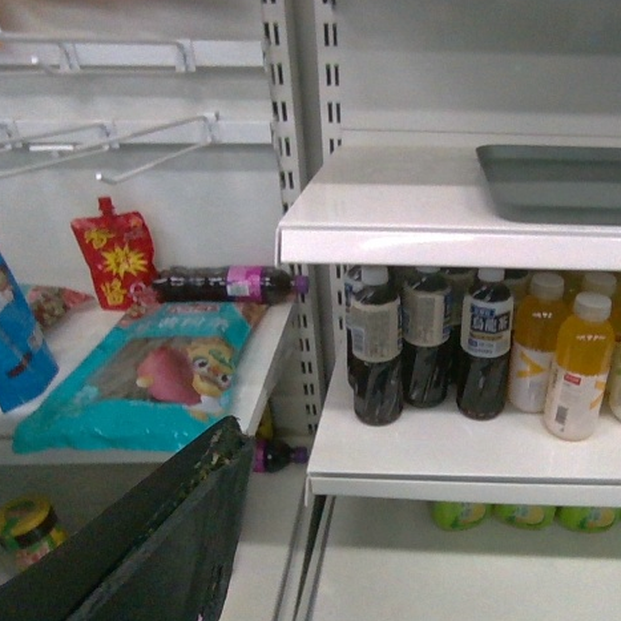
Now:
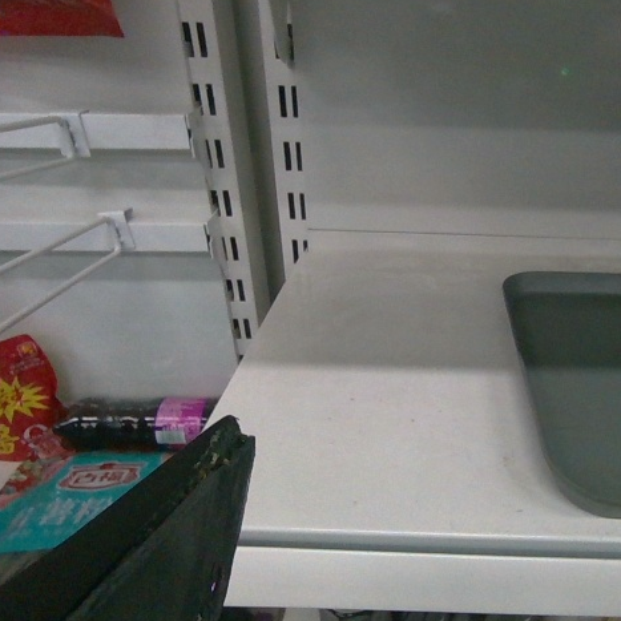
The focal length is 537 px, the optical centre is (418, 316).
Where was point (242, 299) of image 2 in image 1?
[291, 187]
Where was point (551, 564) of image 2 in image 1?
[493, 236]
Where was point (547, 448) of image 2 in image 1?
[495, 198]
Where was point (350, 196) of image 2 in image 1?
[371, 104]
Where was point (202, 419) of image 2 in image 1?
[261, 278]
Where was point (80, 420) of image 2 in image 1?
[169, 280]
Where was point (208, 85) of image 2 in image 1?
[275, 24]
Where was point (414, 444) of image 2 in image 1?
[419, 205]
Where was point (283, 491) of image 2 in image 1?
[346, 216]
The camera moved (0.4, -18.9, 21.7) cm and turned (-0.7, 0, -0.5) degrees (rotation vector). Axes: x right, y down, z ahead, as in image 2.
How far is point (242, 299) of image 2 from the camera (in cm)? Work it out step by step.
In image 1: (291, 187)
Lens distortion: small
Without the rotation = (291, 187) rotated by (0.7, 0, 0.5) degrees = (292, 179)
Parallax in y = 179 − 299 = -120 px
Pixels from centre = 179 − 316 = -137 px
Depth = (focal length × move down − pixels from centre × move ahead) / parallax = (537 × (-18.9) − (-137) × 21.7) / (-120) = (-10149.3 − (-2972.9)) / (-120) = -7176.4 / (-120) = 59.8 cm
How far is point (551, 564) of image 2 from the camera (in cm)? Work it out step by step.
In image 1: (493, 236)
Lens distortion: small
Without the rotation = (493, 236) rotated by (0.7, 0, 0.5) degrees = (494, 230)
Parallax in y = 230 − 564 = -334 px
Pixels from centre = 230 − 316 = -86 px
Depth = (focal length × move down − pixels from centre × move ahead) / parallax = (537 × (-18.9) − (-86) × 21.7) / (-334) = (-10149.3 − (-1866.2)) / (-334) = -8283.1 / (-334) = 24.8 cm
